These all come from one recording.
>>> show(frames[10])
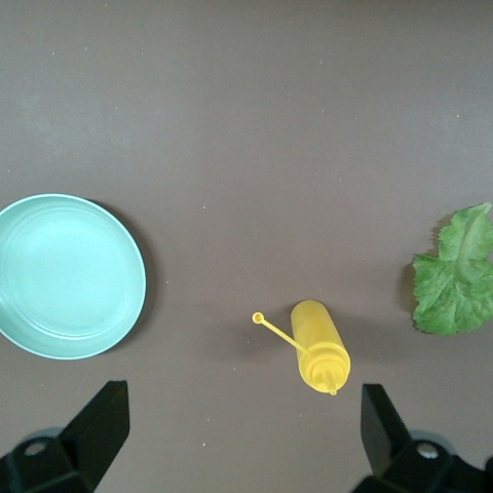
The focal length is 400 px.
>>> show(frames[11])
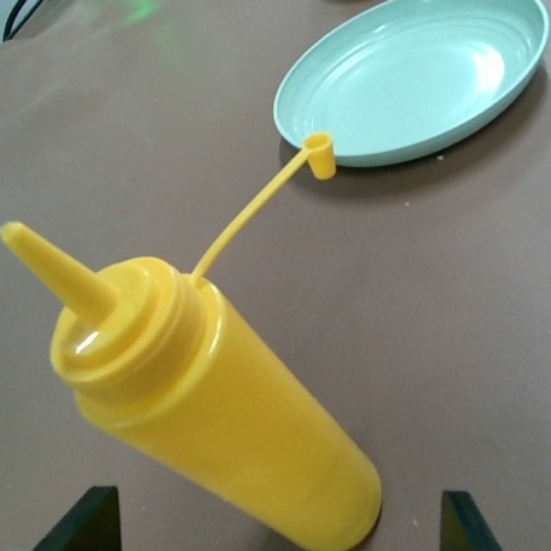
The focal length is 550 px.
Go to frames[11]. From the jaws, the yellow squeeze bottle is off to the left as seen in the photo.
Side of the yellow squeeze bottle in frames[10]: right.
